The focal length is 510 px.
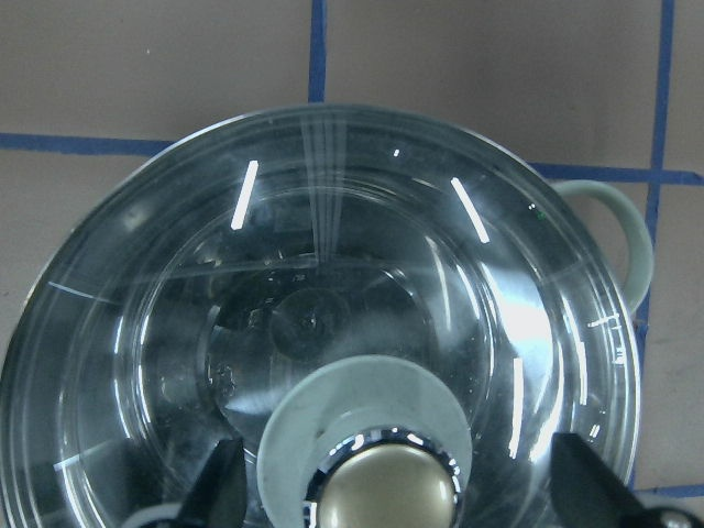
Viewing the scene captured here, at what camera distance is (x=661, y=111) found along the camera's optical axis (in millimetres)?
345

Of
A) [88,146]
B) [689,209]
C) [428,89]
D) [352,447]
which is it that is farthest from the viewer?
[689,209]

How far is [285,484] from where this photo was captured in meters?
0.169

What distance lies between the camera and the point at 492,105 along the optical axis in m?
0.323

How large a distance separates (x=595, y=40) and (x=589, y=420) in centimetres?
24.9

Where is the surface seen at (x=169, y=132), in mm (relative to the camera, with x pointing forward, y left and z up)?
(291, 107, 75)

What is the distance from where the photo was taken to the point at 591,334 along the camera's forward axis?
21.0cm

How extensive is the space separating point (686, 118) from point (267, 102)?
28.5 cm

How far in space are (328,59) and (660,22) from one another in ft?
0.740

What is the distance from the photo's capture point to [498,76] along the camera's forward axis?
0.322 meters

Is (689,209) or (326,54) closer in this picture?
(326,54)

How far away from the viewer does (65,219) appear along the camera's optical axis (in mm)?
287

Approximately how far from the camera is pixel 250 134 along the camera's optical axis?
0.639 feet

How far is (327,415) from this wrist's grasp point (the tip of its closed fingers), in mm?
24

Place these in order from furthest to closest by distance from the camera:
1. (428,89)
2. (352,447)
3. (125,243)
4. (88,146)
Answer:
(428,89) → (88,146) → (125,243) → (352,447)

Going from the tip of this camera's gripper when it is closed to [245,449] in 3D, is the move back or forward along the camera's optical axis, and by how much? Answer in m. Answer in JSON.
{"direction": "forward", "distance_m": 0.070}

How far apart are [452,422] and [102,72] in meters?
0.261

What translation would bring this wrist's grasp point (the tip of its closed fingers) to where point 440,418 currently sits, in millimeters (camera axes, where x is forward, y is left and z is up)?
(14, -17, 5)

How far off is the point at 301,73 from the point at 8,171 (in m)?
0.173

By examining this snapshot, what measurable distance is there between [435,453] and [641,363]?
27.7 centimetres

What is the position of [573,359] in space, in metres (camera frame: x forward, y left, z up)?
(0.214, -0.091, -0.040)

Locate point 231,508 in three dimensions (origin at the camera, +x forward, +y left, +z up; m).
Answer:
(0.129, 0.032, -0.062)

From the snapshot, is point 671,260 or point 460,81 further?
point 671,260

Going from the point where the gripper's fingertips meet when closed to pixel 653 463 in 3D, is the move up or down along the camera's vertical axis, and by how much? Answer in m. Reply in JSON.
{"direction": "down", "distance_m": 0.090}

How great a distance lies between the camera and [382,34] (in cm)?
30.7

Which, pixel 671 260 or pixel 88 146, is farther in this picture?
pixel 671 260

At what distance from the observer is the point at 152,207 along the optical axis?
19.4 centimetres
